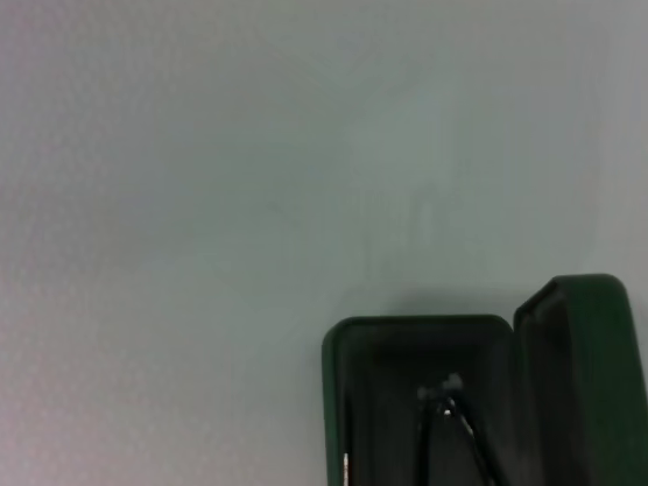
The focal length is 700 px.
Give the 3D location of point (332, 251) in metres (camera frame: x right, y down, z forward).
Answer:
(0.003, 0.003, 0.232)

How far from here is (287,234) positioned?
0.755ft

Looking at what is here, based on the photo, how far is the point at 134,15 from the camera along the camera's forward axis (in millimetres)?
239

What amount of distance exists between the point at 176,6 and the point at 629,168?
0.176 m

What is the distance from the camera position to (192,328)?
0.216 m

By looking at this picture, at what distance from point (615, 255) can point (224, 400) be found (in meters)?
0.150

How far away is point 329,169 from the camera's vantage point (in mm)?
239

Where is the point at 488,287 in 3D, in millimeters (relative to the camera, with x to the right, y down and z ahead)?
(57, 15, 241)

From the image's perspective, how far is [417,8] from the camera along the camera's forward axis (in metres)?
0.267

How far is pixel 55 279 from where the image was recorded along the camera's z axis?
0.700 ft

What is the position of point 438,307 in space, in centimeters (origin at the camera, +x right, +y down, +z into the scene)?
(3.8, 2.2, 23.5)

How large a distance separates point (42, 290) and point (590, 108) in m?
0.206

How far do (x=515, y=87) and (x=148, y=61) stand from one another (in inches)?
5.25

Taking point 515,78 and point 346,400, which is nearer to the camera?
point 346,400

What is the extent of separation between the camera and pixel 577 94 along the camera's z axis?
273mm

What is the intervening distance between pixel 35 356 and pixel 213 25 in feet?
0.399

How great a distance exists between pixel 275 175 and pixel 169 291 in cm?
5.1

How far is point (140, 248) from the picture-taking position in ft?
0.720

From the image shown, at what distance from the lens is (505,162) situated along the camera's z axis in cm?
25.6
